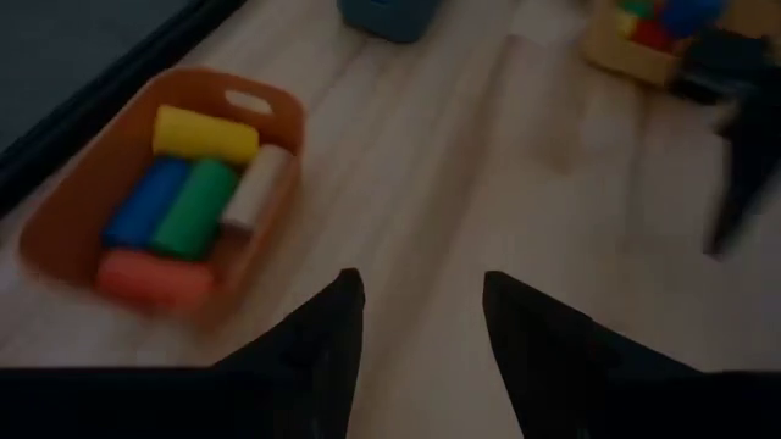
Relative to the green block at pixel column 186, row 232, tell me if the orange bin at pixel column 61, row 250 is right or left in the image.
left
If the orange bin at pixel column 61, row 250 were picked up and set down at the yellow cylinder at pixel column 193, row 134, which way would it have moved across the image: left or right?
right
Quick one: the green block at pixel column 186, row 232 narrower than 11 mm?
no
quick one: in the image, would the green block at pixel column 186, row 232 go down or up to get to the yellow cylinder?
up
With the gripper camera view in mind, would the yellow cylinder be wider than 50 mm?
no
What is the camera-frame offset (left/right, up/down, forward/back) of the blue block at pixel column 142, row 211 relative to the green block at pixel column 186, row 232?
left 28 mm, up 12 mm and forward 4 mm
